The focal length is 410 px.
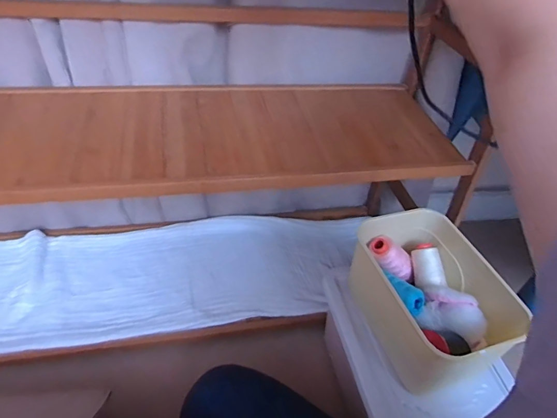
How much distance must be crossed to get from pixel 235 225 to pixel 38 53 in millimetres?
519

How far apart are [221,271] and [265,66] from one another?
43.5 cm

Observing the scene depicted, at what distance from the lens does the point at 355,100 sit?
0.818 meters

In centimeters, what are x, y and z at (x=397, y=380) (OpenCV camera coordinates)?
(17.8, 25.6, 61.8)

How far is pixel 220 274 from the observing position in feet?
2.947

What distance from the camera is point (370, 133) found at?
2.393 feet

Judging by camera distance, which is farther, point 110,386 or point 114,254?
point 114,254

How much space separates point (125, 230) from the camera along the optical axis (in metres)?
0.969

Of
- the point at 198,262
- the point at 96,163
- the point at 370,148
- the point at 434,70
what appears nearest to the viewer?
the point at 96,163

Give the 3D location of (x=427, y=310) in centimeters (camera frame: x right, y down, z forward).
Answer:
(23.3, 15.8, 64.7)

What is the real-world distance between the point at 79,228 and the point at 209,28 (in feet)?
1.824

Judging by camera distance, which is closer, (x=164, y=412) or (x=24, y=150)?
(x=24, y=150)

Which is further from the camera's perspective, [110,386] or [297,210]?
[297,210]

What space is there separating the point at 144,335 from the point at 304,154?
45.3 centimetres

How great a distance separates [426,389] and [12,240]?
867 millimetres

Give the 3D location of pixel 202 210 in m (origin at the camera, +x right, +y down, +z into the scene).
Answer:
(-0.183, 0.004, 1.002)

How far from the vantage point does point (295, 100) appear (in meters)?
0.783

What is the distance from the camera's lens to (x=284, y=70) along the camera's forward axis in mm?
819

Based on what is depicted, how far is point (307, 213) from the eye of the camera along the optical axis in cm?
107.8

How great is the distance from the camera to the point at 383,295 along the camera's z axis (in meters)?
0.588

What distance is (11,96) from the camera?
0.692 metres

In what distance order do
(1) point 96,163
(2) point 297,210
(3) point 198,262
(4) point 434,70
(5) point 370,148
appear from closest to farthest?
1. (1) point 96,163
2. (5) point 370,148
3. (4) point 434,70
4. (3) point 198,262
5. (2) point 297,210

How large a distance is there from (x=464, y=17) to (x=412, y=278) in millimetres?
478
